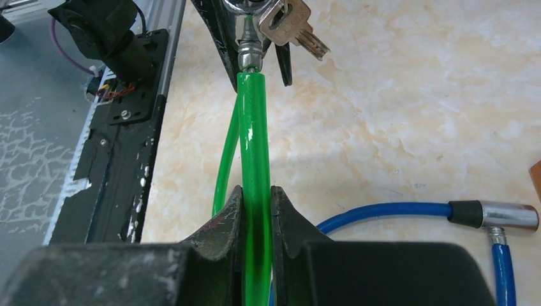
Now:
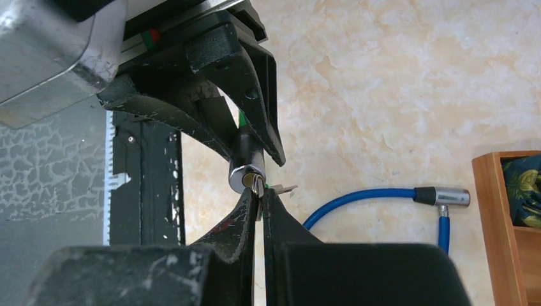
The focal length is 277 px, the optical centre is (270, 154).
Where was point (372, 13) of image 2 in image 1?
[382, 19]
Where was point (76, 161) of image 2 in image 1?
[39, 165]
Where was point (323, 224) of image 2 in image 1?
hidden
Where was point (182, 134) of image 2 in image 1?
[161, 138]
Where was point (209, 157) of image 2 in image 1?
[185, 163]
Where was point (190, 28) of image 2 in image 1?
moved
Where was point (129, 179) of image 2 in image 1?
[89, 185]
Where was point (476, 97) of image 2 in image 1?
[521, 96]
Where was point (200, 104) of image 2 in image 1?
moved
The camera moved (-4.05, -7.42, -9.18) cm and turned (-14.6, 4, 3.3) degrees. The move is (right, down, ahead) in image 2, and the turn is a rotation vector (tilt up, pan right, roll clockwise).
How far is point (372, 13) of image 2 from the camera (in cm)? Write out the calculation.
In image 1: (382, 19)
Lens distortion: small
Corrected for the turn = (382, 19) rotated by (14.6, -4, -3.3) degrees = (367, -85)
Parallax in y = -85 − 13 = -98 px
Pixels from centre = -85 − 154 = -239 px
Depth = (focal length × move down − pixels from centre × move ahead) ÷ parallax = (277 × (-7.42) − (-239) × (-9.18)) ÷ (-98) = (-2055.34 − 2194.02) ÷ (-98) = -4249.36 ÷ (-98) = 43.4 cm
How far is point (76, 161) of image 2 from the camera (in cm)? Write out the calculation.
In image 1: (39, 165)
Lens distortion: small
Corrected for the turn = (39, 165) rotated by (14.6, -4, -3.3) degrees = (-1, 107)
Parallax in x = -1 − 76 = -77 px
Pixels from centre = -1 − 270 = -271 px
Depth = (focal length × move right − pixels from centre × move ahead) ÷ parallax = (277 × (-4.05) − (-271) × (-9.18)) ÷ (-77) = (-1121.85 − 2487.78) ÷ (-77) = -3609.63 ÷ (-77) = 46.9 cm
